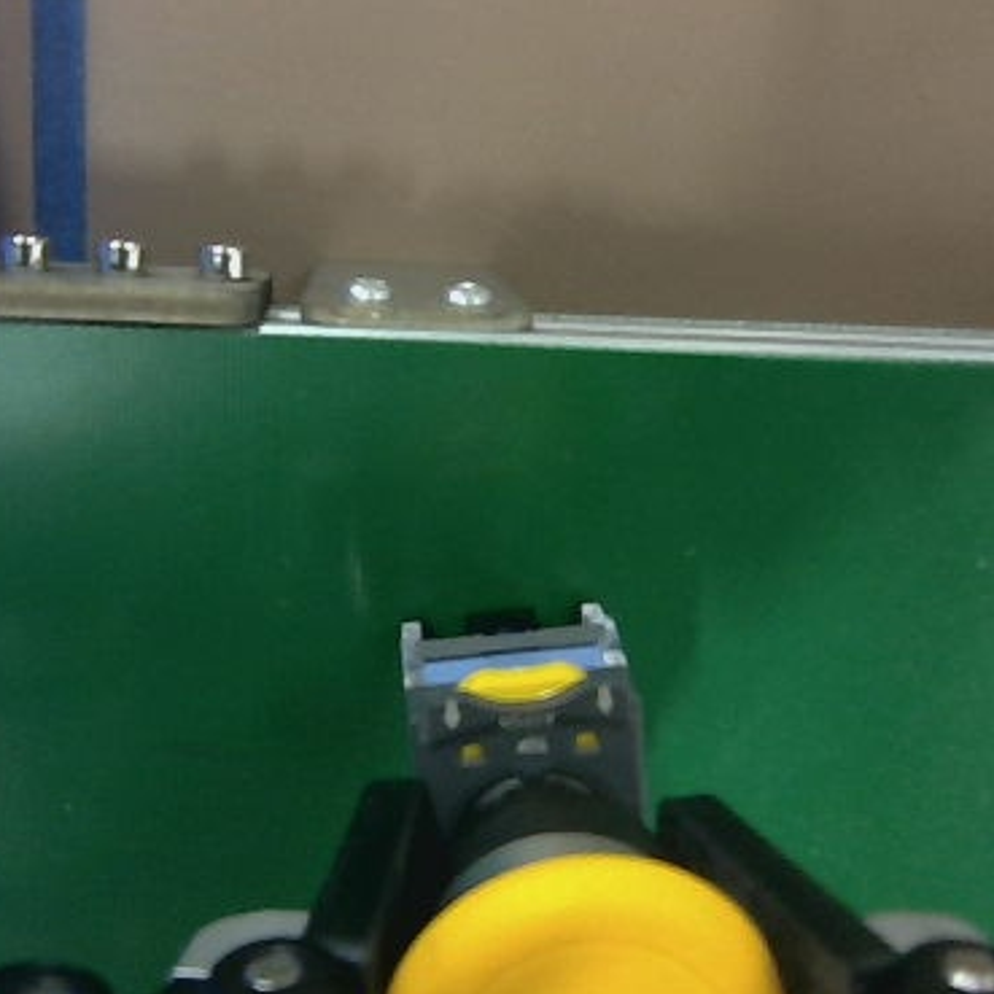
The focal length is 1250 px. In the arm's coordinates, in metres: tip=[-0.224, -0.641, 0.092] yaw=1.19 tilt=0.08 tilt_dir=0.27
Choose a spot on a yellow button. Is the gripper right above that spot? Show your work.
Yellow button: at (510, 685)
Where the gripper would land: (515, 738)
Gap right in the image ≈ -0.003 m
Gap up in the image ≈ 0.019 m
Image right, in the arm's axes = (cos(yaw), sin(yaw)) = (cos(1.19), sin(1.19)) = (0.372, 0.928)
Image up, in the arm's axes = (-sin(yaw), cos(yaw)) = (-0.928, 0.372)
Move = gap right × image right + gap up × image up = -0.003 × (0.372, 0.928) + 0.019 × (-0.928, 0.372) = (-0.019, 0.004) m
Target = tip + move = (-0.224, -0.641) + (-0.019, 0.004) = (-0.243, -0.637) m
Distance to move = √((-0.019)² + 0.004²) = 0.019 m
Lined up (within 0.02 m)? 0.019 < 0.02, so yes
